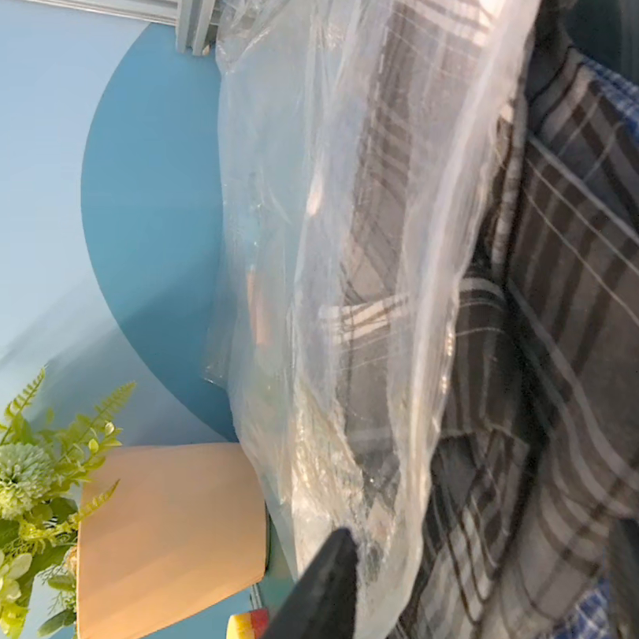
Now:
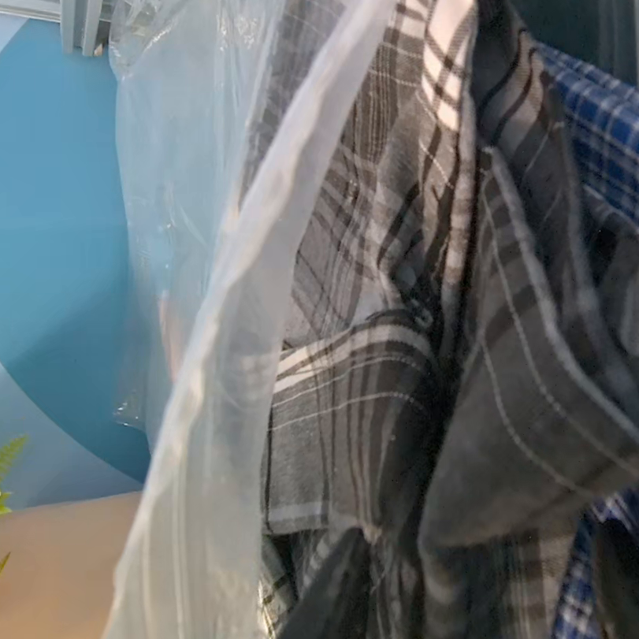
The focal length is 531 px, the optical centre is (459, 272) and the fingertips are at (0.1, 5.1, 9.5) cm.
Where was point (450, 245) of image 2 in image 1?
[500, 216]
